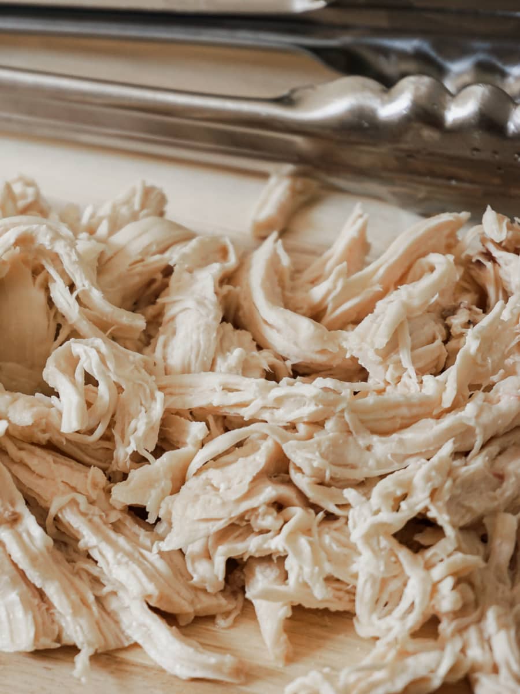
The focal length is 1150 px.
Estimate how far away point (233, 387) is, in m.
0.263
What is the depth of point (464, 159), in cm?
32.2
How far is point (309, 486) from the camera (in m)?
0.249
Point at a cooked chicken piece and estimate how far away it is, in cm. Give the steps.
Position in the image: (388, 269)
Endpoints: (322, 322), (467, 215)
Apparent size = sqrt((467 - 322)**2 + (322 - 215)**2) = 180 px
Real size ~ 4.5 cm
Distance = focal length * real size / apparent size = 1150 * 4.5 / 180 = 28.8 cm
